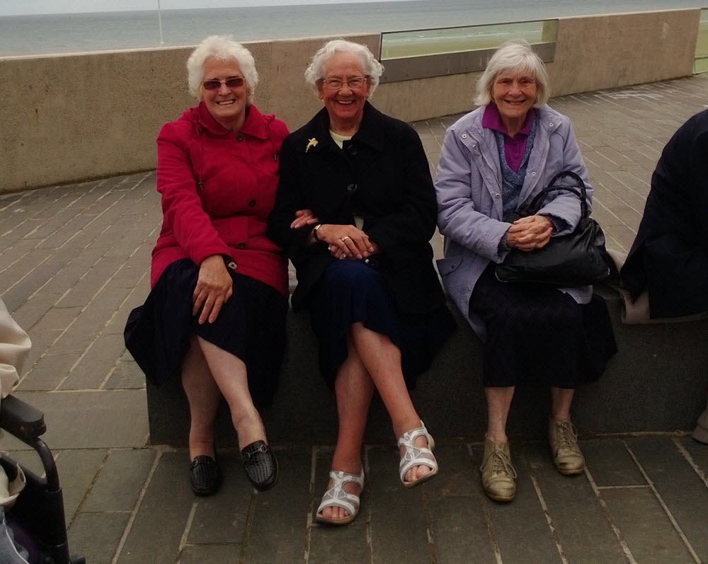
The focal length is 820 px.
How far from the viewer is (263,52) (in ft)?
29.0

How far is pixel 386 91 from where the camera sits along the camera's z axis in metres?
10.3

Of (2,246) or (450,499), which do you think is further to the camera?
(2,246)

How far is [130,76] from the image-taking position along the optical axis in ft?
26.1

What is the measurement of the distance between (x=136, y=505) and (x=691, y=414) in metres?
2.23

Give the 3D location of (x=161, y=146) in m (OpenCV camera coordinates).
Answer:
(-0.78, -0.55, 3.32)

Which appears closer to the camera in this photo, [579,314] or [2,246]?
[579,314]

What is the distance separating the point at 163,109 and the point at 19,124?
1.40 meters

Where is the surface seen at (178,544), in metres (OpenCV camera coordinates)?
(-0.59, 0.88, 2.75)

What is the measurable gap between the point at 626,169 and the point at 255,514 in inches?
233

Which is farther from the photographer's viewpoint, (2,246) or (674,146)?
(2,246)

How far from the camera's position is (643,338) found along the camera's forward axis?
327 centimetres

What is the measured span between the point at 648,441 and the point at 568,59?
1023 cm

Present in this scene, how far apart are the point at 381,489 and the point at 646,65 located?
12.3m

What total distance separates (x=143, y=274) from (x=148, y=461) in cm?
229

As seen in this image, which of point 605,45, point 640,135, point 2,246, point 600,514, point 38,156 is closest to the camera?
point 600,514

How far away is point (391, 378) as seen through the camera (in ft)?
9.68

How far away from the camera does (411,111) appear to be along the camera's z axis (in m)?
10.6

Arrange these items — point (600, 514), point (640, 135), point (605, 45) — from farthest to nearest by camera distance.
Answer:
point (605, 45), point (640, 135), point (600, 514)

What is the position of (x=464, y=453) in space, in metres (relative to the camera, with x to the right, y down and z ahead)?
(0.44, 0.68, 3.28)

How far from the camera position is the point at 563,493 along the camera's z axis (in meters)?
3.00

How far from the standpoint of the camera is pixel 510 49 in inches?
130

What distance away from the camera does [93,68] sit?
303 inches
